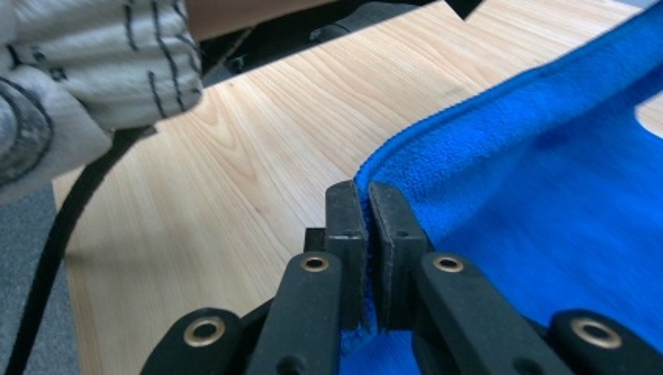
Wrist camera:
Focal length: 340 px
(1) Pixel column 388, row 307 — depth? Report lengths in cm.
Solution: 7.7 cm
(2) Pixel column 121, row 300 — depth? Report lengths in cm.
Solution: 18.7 cm
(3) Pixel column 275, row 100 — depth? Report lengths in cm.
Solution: 30.1 cm
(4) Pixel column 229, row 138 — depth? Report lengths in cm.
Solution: 27.2 cm
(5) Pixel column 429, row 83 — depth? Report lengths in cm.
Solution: 30.5 cm
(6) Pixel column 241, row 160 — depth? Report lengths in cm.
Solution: 25.4 cm
